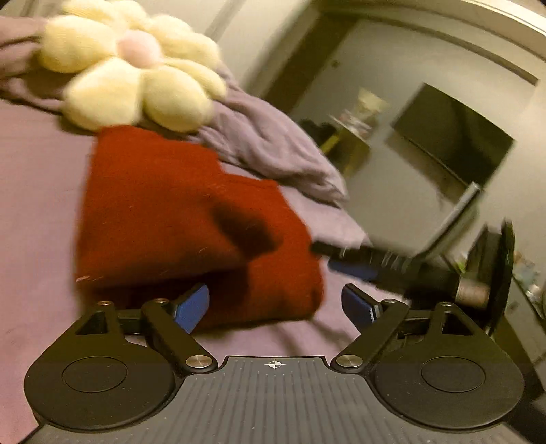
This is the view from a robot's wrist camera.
Relative to the camera, the cream flower-shaped plush cushion at (136,73) sits at a depth of 17 inches.
Relative to the camera, the surface at (73,278) sits at a depth of 7 inches.
Of the surface at (272,433) and the surface at (402,247), the one nearer the lens is the surface at (272,433).
Along the camera's viewing axis, the surface at (329,316) is 13 inches out.
